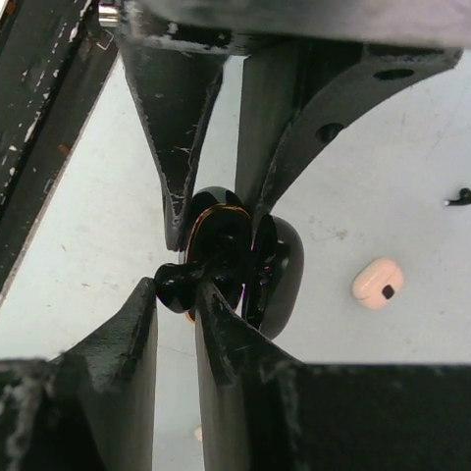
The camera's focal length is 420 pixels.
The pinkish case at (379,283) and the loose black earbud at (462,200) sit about 5.1 inches from each other.
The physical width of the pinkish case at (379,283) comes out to 2.1 inches.
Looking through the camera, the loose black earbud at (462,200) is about 17.4 inches away.
